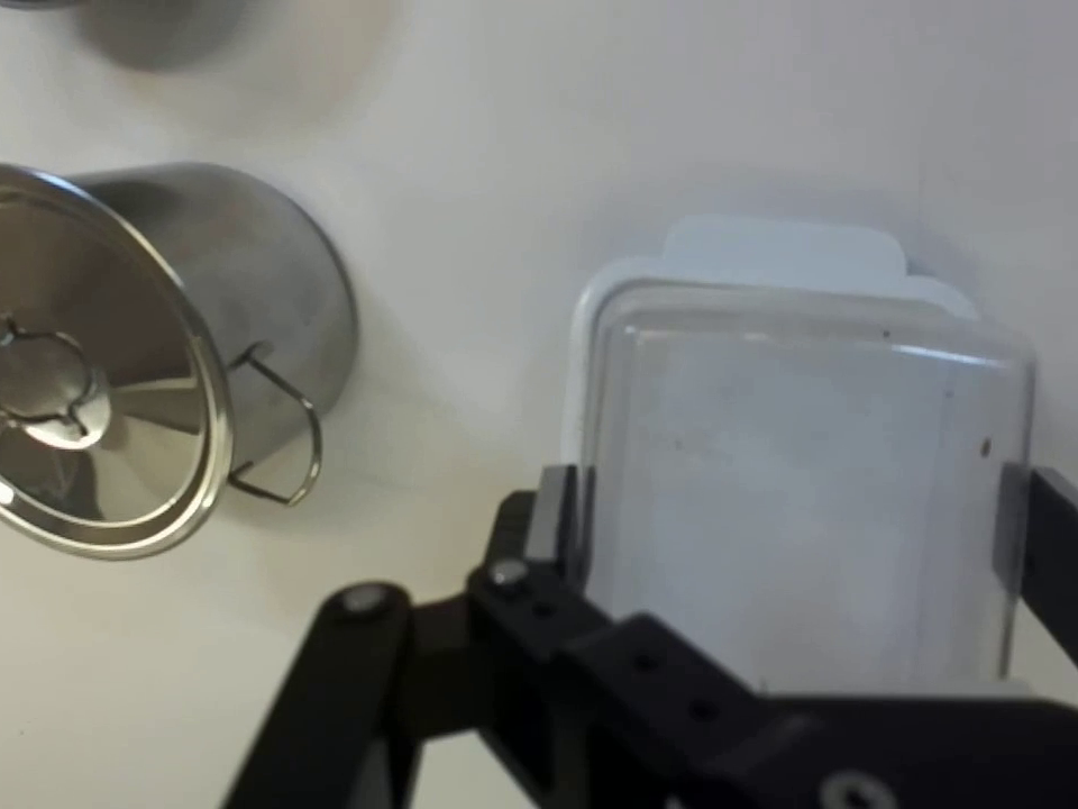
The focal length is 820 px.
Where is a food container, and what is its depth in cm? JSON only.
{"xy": [801, 388], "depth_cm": 17.2}
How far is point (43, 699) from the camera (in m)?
0.373
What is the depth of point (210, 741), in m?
0.355
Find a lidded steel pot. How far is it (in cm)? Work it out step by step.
Pixel: (113, 347)
Edge pixels: (135, 170), (135, 558)
Span in the image = 558 - 170 = 388 px
Physical span: about 10.1 cm
Distance from the camera = focal length * physical span / span in the image = 820 * 10.1 / 388 = 21.3 cm
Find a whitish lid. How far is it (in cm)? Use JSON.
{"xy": [782, 250], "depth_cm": 21.7}
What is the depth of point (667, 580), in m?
0.176
